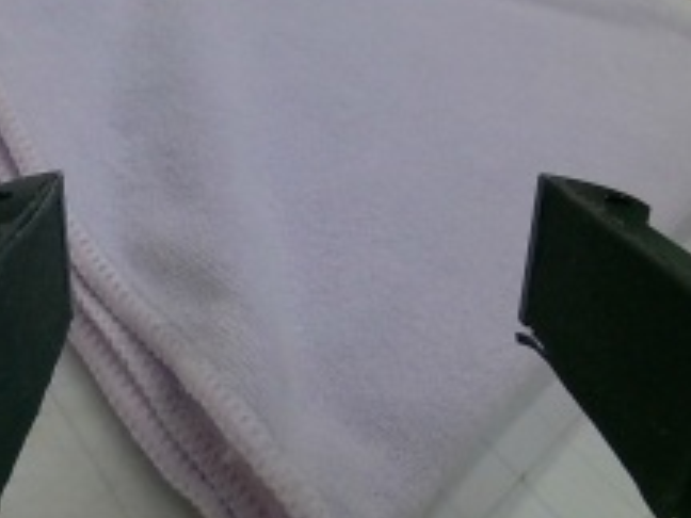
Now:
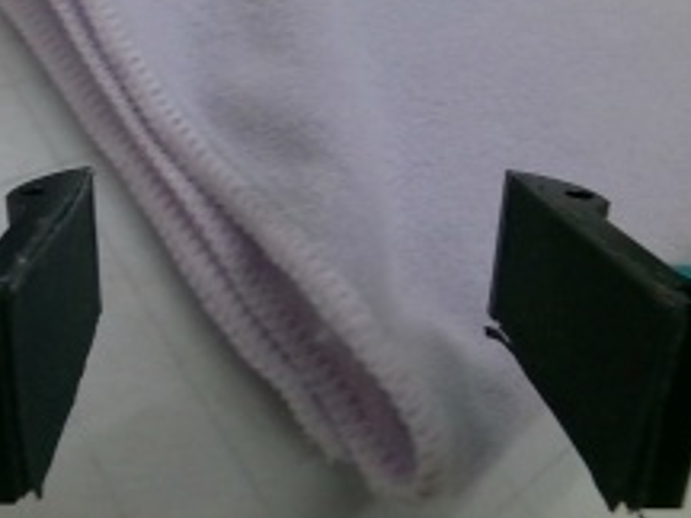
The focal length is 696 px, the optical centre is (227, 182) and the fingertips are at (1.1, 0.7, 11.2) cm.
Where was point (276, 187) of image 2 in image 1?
[189, 323]
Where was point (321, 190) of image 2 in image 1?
[226, 325]
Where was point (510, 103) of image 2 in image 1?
[403, 225]
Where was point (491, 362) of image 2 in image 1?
[379, 468]
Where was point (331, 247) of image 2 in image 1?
[235, 376]
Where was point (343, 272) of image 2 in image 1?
[244, 399]
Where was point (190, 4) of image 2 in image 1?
[114, 159]
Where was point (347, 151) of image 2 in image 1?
[248, 289]
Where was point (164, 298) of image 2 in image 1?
[95, 429]
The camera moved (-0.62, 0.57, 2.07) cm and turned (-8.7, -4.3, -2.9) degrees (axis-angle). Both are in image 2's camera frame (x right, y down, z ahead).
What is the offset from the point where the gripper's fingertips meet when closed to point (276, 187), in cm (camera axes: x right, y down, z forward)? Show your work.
In image 1: (189, 323)
Lens distortion: small
With the camera's turn undone = (189, 323) rotated by (8.7, 4.3, 2.9) degrees = (237, 215)
Shift in x = 237 - 276 = -39 px
Pixels from centre = 237 - 227 = 10 px
Depth = (focal length * move right - pixels from centre * move ahead) / shift = (696 * (-0.62) - 10 * 2.07) / (-39) = (-431.52 - 20.7) / (-39) = -452.22 / (-39) = 11.6 cm
Right of the camera = (x - centre x) * depth / focal length = (276 - 227) * 11.6 / 696 = 0.8 cm
Down from the camera = (y - centre y) * depth / focal length = (187 - 182) * 11.6 / 696 = 0.1 cm
From the fingertips = (right, down, depth) - fingertips = (0.8, 0.1, 11.6) - (1.1, 0.7, 11.2) = (-0.3, -0.6, 0.4) cm
Between the fingers? maybe
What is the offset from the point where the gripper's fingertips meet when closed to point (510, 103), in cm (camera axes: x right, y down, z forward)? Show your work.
In image 1: (403, 225)
Lens distortion: small
With the camera's turn undone = (403, 225) rotated by (8.7, 4.3, 2.9) degrees = (460, 129)
Shift in x = 460 - 510 = -50 px
Pixels from centre = 460 - 227 = 233 px
Depth = (focal length * move right - pixels from centre * move ahead) / shift = (696 * (-0.62) - 233 * 2.07) / (-50) = (-431.52 - 482.31) / (-50) = -913.83 / (-50) = 18.3 cm
Right of the camera = (x - centre x) * depth / focal length = (510 - 227) * 18.3 / 696 = 7.4 cm
Down from the camera = (y - centre y) * depth / focal length = (103 - 182) * 18.3 / 696 = -2.1 cm
From the fingertips = (right, down, depth) - fingertips = (7.4, -2.1, 18.3) - (1.1, 0.7, 11.2) = (6.3, -2.8, 7.1) cm
Between the fingers? no
